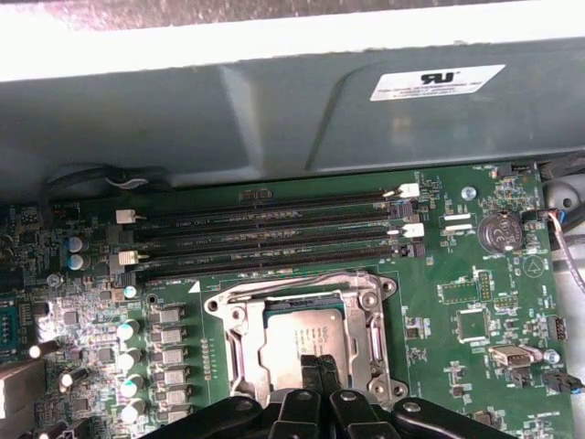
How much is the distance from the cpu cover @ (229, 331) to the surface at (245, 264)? about 35 millimetres
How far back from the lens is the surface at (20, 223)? about 191 millimetres
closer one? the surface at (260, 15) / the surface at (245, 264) the surface at (260, 15)
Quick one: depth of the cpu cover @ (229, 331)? about 186 millimetres
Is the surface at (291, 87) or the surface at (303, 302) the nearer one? the surface at (291, 87)
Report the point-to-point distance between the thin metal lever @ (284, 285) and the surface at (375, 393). about 72 millimetres
